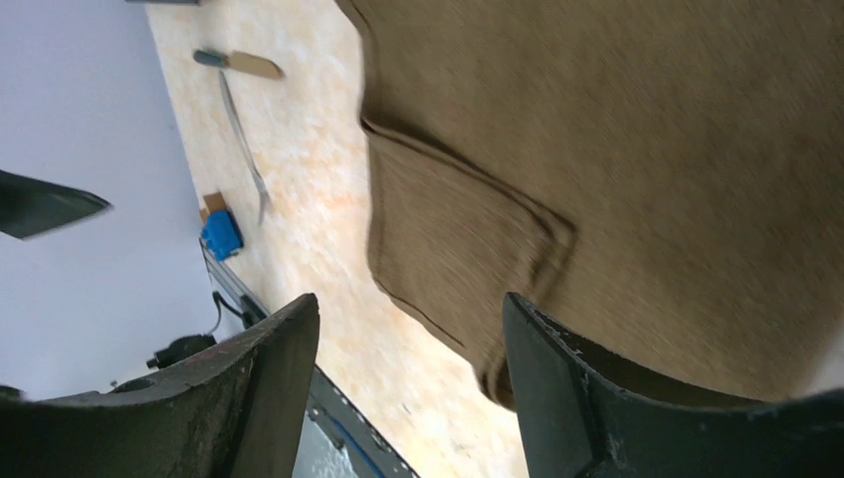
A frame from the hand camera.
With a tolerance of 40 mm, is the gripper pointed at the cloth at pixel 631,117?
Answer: no
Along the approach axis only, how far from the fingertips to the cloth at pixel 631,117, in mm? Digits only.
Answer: 51
